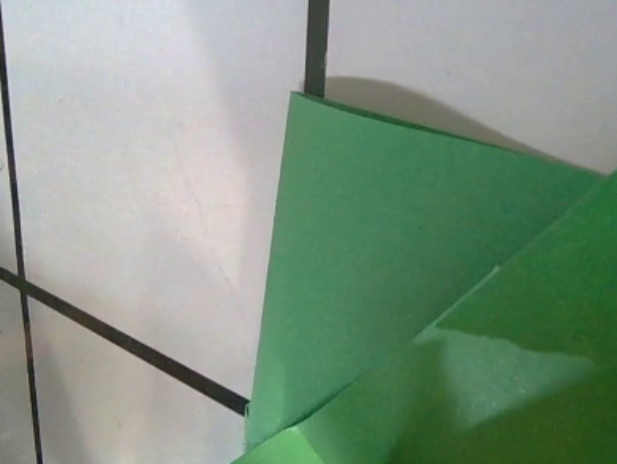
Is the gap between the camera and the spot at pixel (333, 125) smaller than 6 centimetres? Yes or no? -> No.
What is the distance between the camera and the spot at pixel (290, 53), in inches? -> Roughly 3.6 inches from the viewpoint.
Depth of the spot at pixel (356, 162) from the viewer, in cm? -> Depth: 8.5 centimetres.
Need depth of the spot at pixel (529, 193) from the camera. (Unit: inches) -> It's about 2.7 inches away.
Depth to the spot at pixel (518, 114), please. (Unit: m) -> Its depth is about 0.070 metres.
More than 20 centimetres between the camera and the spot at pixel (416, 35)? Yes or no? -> No.
